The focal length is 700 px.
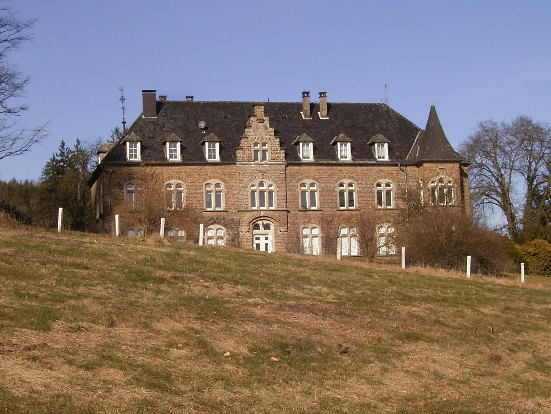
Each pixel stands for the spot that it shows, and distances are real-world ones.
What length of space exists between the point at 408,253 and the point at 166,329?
2276cm

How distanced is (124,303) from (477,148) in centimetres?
4509

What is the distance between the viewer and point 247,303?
55.7ft

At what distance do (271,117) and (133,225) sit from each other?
1282 centimetres

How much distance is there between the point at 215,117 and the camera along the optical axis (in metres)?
46.5

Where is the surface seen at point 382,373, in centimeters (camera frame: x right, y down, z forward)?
(209, 323, 1369)

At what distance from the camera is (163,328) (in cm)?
1399

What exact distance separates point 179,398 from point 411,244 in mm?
25126

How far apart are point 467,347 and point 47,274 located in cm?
985

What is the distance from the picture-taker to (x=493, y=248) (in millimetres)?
35509

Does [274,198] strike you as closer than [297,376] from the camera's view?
No

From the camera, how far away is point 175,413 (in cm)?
1042

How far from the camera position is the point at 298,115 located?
1886 inches

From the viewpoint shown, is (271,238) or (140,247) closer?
(140,247)

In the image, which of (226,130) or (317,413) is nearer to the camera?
(317,413)

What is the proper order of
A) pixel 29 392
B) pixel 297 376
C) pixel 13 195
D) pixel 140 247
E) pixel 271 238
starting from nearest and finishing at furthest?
pixel 29 392, pixel 297 376, pixel 140 247, pixel 271 238, pixel 13 195

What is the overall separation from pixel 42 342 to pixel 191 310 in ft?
13.1

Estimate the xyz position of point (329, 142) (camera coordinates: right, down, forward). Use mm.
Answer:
(3563, -4200, 46090)

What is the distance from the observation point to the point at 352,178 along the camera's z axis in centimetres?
4531

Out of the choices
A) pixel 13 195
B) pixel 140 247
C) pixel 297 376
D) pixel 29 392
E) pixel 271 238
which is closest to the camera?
pixel 29 392

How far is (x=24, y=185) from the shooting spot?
241ft

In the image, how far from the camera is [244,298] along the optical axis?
57.2 ft

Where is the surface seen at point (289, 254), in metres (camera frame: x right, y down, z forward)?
(0.61, 2.06, 30.50)
